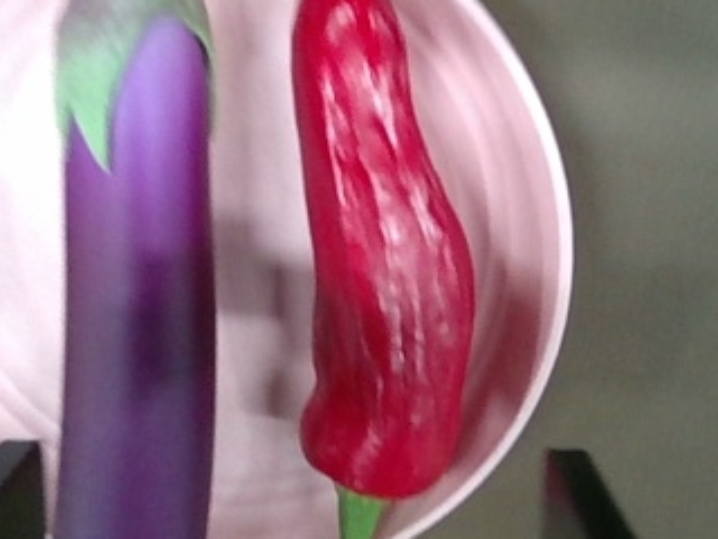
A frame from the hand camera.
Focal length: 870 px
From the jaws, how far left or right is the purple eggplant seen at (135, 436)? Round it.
Left: 4 cm.
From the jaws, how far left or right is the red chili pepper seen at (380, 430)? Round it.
Right: 2 cm.
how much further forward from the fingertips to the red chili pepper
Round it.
Approx. 5 cm.
